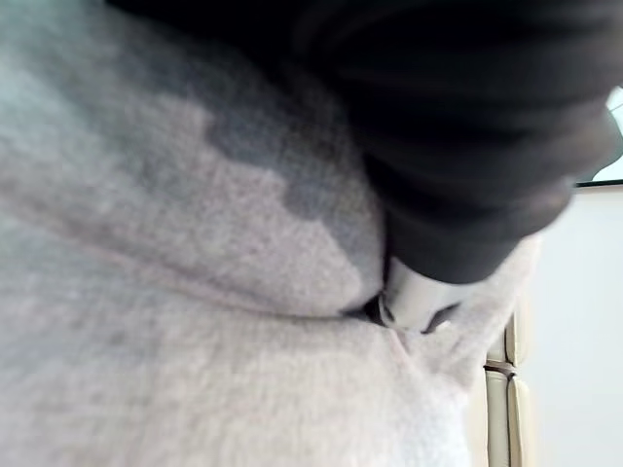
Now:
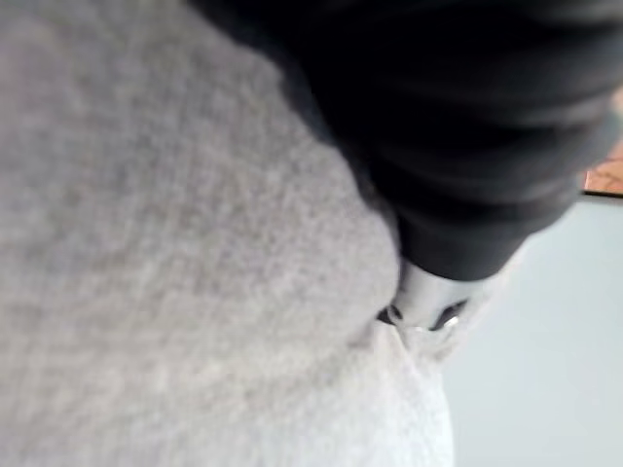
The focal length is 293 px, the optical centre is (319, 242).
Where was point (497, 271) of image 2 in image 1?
on the gripper
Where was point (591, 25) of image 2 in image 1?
on the gripper
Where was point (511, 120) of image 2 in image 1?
on the gripper
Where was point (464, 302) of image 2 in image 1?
on the gripper
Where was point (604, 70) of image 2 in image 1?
on the gripper
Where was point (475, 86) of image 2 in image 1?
on the gripper
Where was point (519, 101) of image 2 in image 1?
on the gripper
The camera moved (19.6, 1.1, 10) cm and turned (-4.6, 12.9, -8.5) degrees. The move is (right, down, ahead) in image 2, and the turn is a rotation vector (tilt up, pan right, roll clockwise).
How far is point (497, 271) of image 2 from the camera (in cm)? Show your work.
Match in image 1: it moves with the camera, so can't triangulate
Depth by eye ~ 7.0 cm
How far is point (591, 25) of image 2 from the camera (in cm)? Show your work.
Match in image 1: it moves with the camera, so can't triangulate
Depth by eye ~ 3.5 cm
